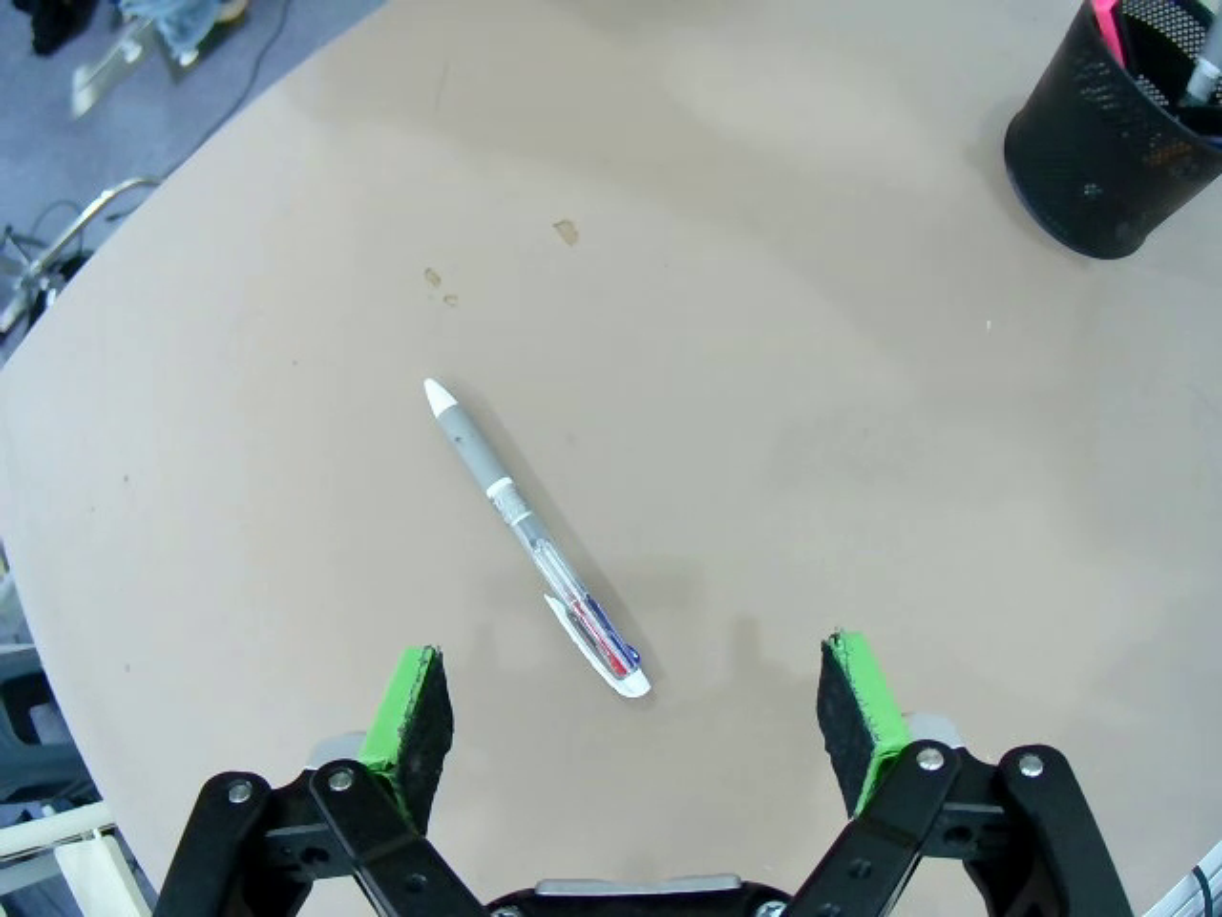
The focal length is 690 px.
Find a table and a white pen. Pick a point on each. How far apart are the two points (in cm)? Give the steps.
Table: pixel (802, 383), depth ≈ 24.3 cm
White pen: pixel (531, 545), depth ≈ 24.4 cm
Gap in the image plane ≈ 11.4 cm
Depth gap = 24.4 - 24.3 = 0.1 cm
Total distance = √(gap in the image plane² + depth gap²) = √(11.4² + 0.1²) = 11.4 cm
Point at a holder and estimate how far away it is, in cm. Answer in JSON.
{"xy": [1112, 119], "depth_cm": 16.3}
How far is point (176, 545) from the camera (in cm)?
27.4
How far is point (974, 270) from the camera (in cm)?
23.8
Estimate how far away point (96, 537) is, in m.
0.28
